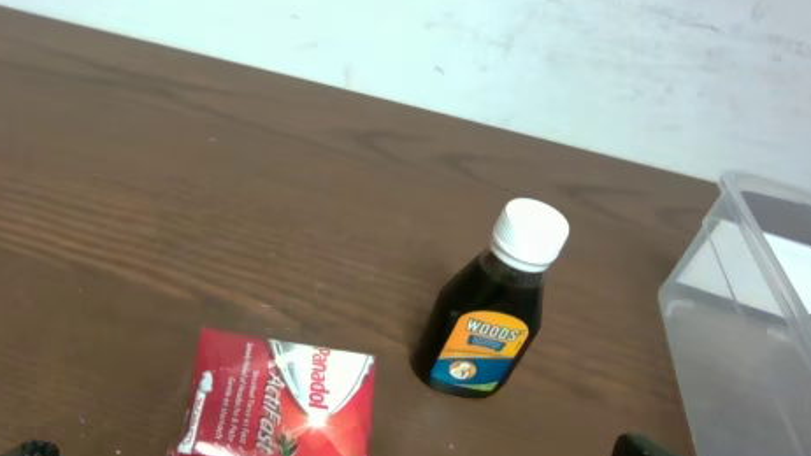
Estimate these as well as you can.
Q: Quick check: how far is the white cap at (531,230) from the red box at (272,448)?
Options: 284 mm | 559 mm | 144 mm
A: 144 mm
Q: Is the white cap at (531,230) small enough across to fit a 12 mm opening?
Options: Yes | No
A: No
